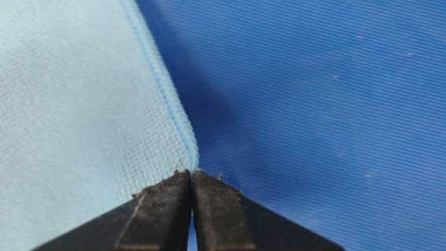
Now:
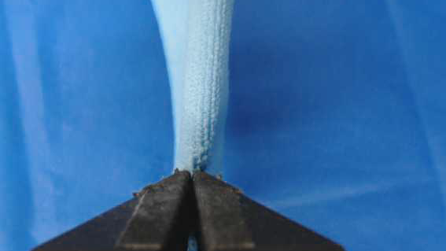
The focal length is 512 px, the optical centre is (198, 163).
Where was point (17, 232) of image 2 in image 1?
out of view
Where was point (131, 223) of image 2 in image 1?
on the gripper
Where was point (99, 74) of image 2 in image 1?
out of view
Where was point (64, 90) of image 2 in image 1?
out of view
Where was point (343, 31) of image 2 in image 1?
out of view
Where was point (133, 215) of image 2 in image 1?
on the gripper
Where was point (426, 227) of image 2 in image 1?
hidden
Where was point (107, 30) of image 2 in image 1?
out of view
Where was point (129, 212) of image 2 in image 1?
on the gripper
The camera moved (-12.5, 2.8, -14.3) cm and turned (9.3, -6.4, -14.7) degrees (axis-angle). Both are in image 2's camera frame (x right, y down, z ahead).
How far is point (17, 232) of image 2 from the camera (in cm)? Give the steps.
Match in image 1: out of view, so can't triangulate
Depth by eye ~ 34.7 cm
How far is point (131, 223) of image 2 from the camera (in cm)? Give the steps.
Match in image 1: it moves with the camera, so can't triangulate
Depth by eye ~ 10.1 cm
